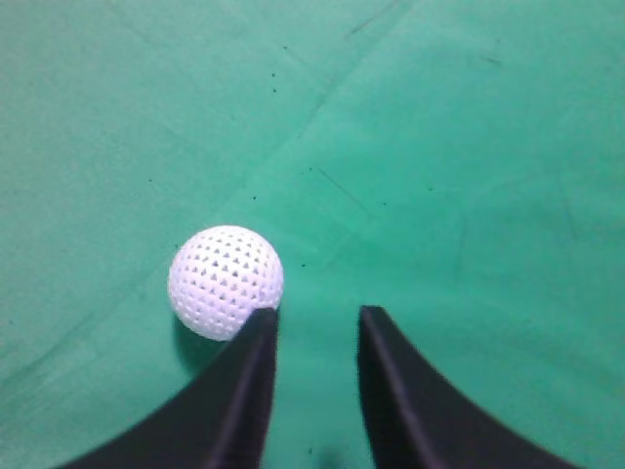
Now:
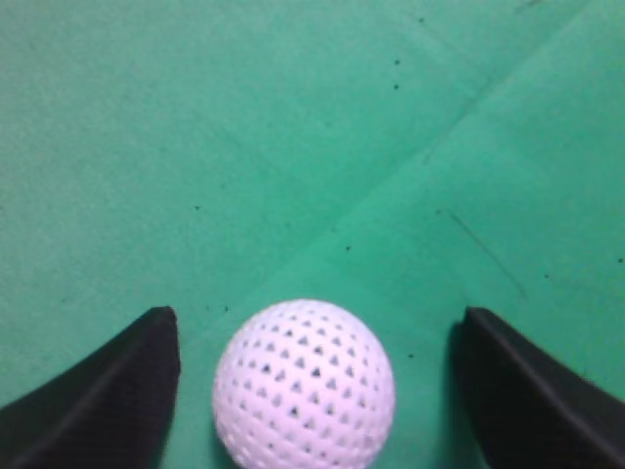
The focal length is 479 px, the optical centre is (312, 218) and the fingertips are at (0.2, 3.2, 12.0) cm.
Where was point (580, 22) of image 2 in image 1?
[386, 41]
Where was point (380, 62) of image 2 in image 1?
[262, 75]
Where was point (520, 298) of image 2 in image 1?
[369, 220]
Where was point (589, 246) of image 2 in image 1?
[409, 181]
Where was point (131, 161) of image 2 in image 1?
[102, 153]
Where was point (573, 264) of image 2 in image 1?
[400, 194]
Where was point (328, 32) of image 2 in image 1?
[227, 59]
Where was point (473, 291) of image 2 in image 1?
[338, 218]
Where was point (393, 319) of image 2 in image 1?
[288, 241]
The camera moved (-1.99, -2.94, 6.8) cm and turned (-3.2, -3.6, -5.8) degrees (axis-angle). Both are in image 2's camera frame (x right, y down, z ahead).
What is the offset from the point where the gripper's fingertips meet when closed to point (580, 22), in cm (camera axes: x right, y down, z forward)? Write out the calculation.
Match in image 1: (386, 41)
Lens distortion: small
Without the rotation = (386, 41) rotated by (3.2, 3.6, 5.8) degrees = (439, 18)
Parallax in x = 439 - 580 = -141 px
Pixels from centre = 439 - 312 = 127 px
Depth = (focal length × move right - pixels from centre × move ahead) / parallax = (479 × (-1.99) - 127 × 6.8) / (-141) = (-953.21 - 863.6) / (-141) = -1816.81 / (-141) = 12.9 cm
Right of the camera = (x - centre x) × depth / focal length = (580 - 312) × 12.9 / 479 = 7.2 cm
Down from the camera = (y - centre y) × depth / focal length = (22 - 218) × 12.9 / 479 = -5.3 cm
From the fingertips = (right, down, depth) - fingertips = (7.2, -5.3, 12.9) - (0.2, 3.2, 12.0) = (7.0, -8.5, 0.9) cm
Between the fingers? no
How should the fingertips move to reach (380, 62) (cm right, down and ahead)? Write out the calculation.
Match in image 1: (262, 75)
Lens distortion: small
Without the rotation = (262, 75) rotated by (3.2, 3.6, 5.8) degrees = (308, 43)
Parallax in x = 308 - 380 = -72 px
Pixels from centre = 308 - 312 = -4 px
Depth = (focal length × move right - pixels from centre × move ahead) / parallax = (479 × (-1.99) - (-4) × 6.8) / (-72) = (-953.21 - (-27.2)) / (-72) = -926.01 / (-72) = 12.9 cm
Right of the camera = (x - centre x) × depth / focal length = (380 - 312) × 12.9 / 479 = 1.8 cm
Down from the camera = (y - centre y) × depth / focal length = (62 - 218) × 12.9 / 479 = -4.2 cm
From the fingertips = (right, down, depth) - fingertips = (1.8, -4.2, 12.9) - (0.2, 3.2, 12.0) = (1.6, -7.4, 0.9) cm
Between the fingers? no
